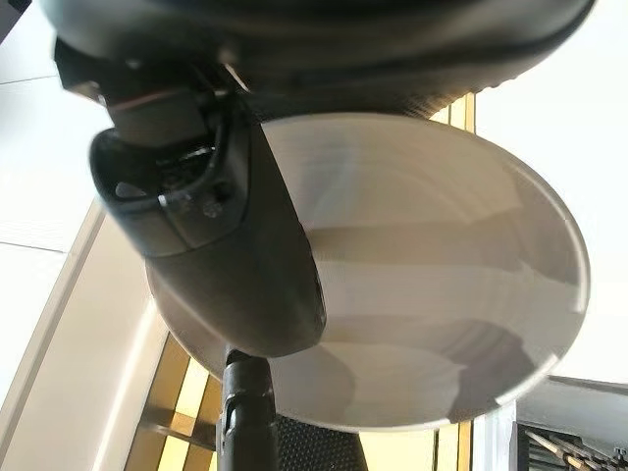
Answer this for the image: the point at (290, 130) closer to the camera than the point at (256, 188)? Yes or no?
No
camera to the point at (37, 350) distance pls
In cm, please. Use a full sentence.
The camera sees the point at (37, 350) at a depth of 59.6 centimetres.
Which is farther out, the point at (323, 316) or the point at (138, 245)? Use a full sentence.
Between the point at (323, 316) and the point at (138, 245), the object deeper in the scene is the point at (323, 316).
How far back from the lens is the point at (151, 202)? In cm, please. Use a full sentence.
The point at (151, 202) has a depth from the camera of 5.4 centimetres.
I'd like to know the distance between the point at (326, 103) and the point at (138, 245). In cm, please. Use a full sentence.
The direct distance between the point at (326, 103) and the point at (138, 245) works out to 5.4 centimetres.
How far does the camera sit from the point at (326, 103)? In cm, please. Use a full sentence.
The camera is separated from the point at (326, 103) by 7.4 centimetres.
